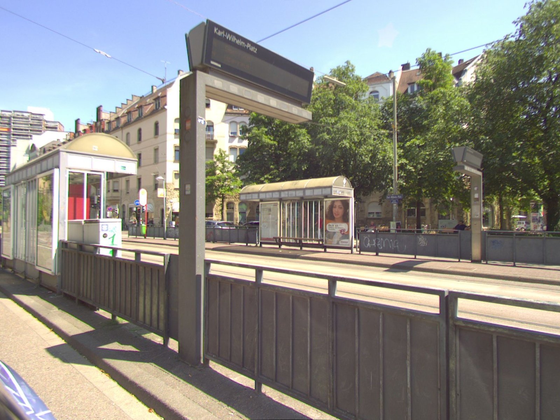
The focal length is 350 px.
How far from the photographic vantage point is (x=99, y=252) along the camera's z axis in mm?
5171

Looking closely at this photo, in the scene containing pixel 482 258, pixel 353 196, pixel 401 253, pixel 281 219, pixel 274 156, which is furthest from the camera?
pixel 274 156

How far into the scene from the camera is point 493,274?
8.37 m

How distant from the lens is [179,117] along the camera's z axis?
11.0ft

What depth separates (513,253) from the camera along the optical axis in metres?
9.67

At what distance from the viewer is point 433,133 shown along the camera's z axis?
67.1 ft

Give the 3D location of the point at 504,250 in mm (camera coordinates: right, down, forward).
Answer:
(6430, 1130, 9773)

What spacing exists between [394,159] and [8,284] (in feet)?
62.7

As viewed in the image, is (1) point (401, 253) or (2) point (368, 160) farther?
(2) point (368, 160)

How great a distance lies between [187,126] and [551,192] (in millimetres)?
21539

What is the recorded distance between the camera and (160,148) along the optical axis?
45.6 meters

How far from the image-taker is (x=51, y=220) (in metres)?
6.45

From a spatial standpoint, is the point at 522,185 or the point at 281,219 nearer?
the point at 281,219

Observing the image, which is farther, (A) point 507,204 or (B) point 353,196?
(A) point 507,204

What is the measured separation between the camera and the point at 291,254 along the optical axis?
44.1 ft

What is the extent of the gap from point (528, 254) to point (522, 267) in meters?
0.41

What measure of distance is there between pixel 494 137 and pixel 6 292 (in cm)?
2089

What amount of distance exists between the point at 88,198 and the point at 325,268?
660 cm

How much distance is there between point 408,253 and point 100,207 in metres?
9.36

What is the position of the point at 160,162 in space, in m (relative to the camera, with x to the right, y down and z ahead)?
(-15.39, -5.93, 45.47)

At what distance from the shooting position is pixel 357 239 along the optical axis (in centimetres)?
1307

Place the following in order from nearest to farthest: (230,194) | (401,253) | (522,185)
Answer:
(401,253), (522,185), (230,194)

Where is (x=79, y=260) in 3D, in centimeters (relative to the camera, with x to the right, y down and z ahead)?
(-309, 76, 551)
